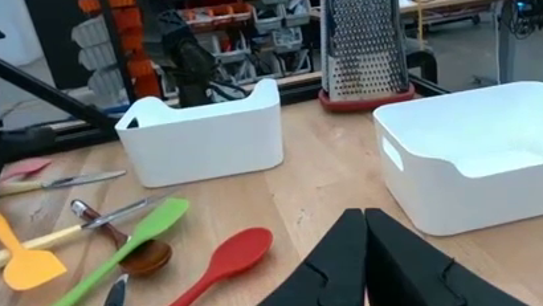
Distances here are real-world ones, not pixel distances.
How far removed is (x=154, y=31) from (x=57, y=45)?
3.644 m

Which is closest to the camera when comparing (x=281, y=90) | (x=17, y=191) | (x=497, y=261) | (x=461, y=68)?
(x=497, y=261)

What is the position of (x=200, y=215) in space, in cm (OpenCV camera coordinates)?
(-7.3, 6.6, 46.5)

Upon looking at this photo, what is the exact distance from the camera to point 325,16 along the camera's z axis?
63.4 cm

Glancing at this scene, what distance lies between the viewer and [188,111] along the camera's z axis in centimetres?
62.8

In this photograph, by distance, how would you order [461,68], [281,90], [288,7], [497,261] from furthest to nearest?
1. [461,68]
2. [288,7]
3. [281,90]
4. [497,261]

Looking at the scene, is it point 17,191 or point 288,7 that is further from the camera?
point 288,7

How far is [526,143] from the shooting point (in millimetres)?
449

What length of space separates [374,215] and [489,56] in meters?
4.296

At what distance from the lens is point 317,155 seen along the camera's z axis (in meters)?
0.552

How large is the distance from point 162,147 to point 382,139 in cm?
25.6

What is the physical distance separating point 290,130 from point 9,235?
0.368m

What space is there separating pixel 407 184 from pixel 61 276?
322 mm

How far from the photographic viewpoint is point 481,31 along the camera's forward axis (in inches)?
185.75

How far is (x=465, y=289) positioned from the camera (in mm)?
61

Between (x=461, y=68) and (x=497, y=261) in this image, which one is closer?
(x=497, y=261)

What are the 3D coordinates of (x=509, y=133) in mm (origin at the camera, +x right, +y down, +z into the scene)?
(267, -22, 454)

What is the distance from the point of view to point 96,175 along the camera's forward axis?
60.7cm

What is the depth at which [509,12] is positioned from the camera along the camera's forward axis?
8.651ft

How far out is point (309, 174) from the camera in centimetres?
50.9

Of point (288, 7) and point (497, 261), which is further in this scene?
point (288, 7)

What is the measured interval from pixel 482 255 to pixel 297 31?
213.0cm

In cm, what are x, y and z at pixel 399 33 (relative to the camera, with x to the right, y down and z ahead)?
(19.5, -18.1, 63.4)
